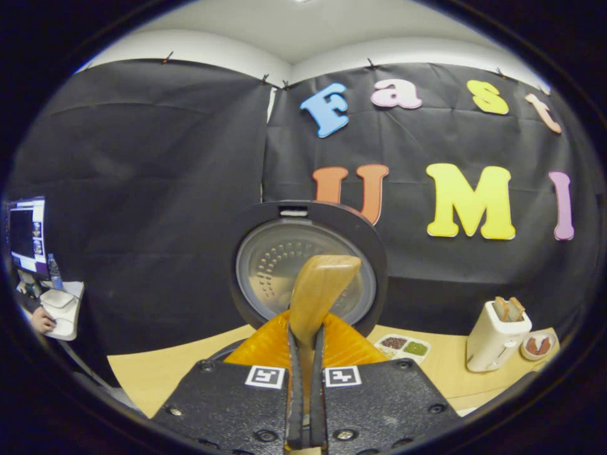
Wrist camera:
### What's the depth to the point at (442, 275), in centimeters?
~55 centimeters

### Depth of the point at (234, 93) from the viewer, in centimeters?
~80 centimeters

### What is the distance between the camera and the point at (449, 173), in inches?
~22 inches

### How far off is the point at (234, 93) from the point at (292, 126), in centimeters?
~39 centimeters

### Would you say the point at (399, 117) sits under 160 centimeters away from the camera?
yep

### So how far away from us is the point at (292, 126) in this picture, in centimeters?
~88 centimeters

